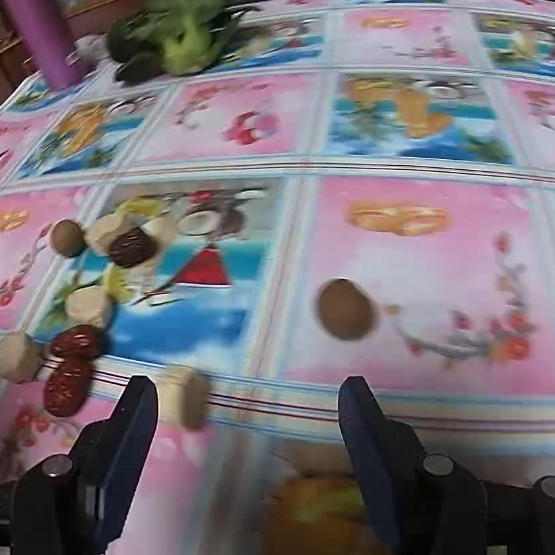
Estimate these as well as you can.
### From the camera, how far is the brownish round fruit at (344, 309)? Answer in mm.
Depth: 160 millimetres.

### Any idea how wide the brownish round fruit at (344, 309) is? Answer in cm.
Maybe 2.7 centimetres.

